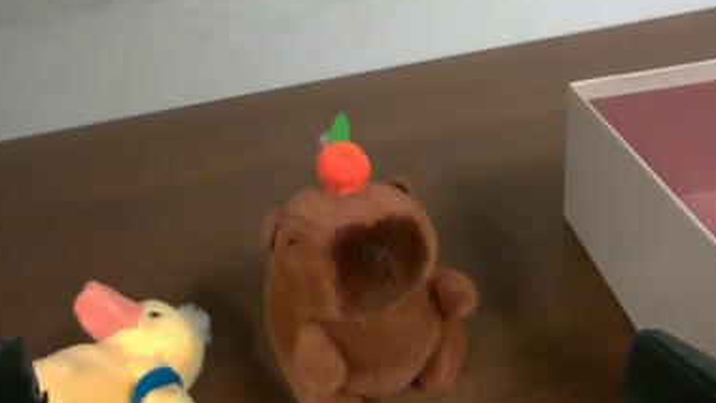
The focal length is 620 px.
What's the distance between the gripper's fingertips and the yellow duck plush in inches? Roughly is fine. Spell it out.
Eight inches.

